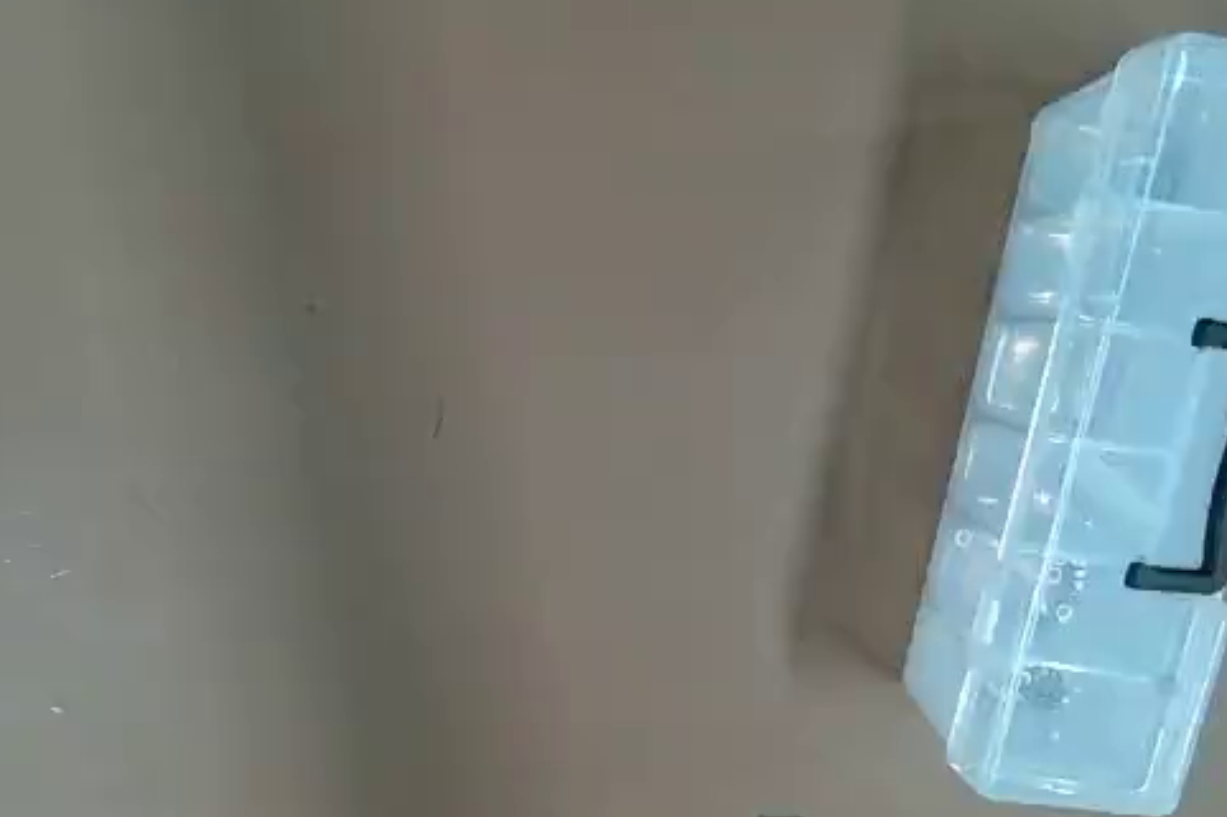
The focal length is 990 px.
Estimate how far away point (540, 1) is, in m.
0.537
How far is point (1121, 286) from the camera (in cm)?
46.2
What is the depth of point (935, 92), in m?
0.538
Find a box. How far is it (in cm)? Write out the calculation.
Location: (1126, 428)
Edge pixels: (1044, 805), (1225, 39)
Apparent size = sqrt((1225 - 1044)^2 + (805 - 39)^2) = 787 px
True size: about 36.8 cm
Depth = focal length * true size / apparent size = 990 * 36.8 / 787 = 46.3 cm
